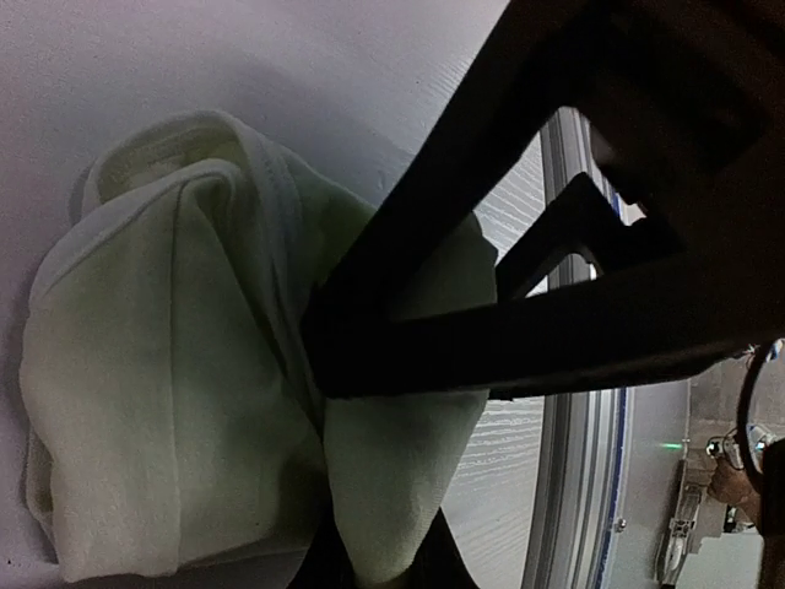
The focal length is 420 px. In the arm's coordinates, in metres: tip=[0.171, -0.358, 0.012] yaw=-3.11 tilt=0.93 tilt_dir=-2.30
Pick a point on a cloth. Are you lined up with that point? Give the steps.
Cloth: at (189, 444)
Going straight down, the gripper lands at: (369, 499)
Gap right in the picture: about -0.045 m
Gap up in the picture: about 0.018 m
Picture right, in the arm's axes = (cos(yaw), sin(yaw)) = (cos(-3.11), sin(-3.11)) = (-1.000, -0.032)
Picture up, in the arm's axes = (-sin(yaw), cos(yaw)) = (0.032, -1.000)
Move = gap right * picture right + gap up * picture up = -0.045 * (-1.000, -0.032) + 0.018 * (0.032, -1.000) = (0.046, -0.017) m
New position = tip + move = (0.171, -0.358) + (0.046, -0.017) = (0.217, -0.375) m
Distance to move = sqrt(0.046^2 + (-0.017)^2) = 0.049 m
Lined up (within 0.02 m)? 0.049 >= 0.02, so no
